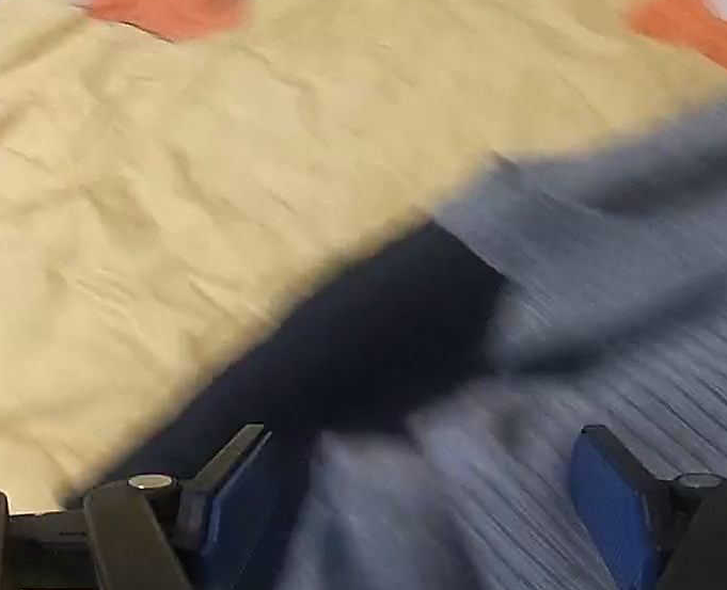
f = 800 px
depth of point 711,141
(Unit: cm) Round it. Approximately 24 centimeters.
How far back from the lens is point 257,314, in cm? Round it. Depth: 27 centimeters.
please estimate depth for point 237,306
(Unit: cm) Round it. Close to 27 centimeters.
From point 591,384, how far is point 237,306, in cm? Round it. Close to 13 centimeters.
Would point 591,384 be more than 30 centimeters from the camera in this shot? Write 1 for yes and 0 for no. 0
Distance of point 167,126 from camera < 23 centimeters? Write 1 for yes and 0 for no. 0
